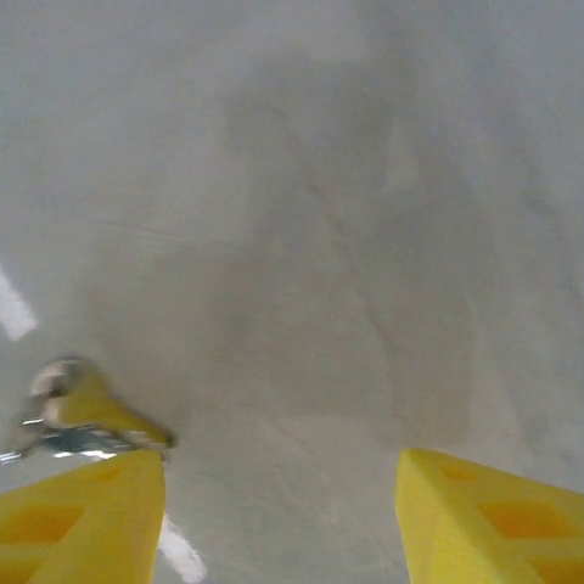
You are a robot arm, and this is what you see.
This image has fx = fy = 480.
Measured from the fingertips, the key near [76, 424] is two inches away.
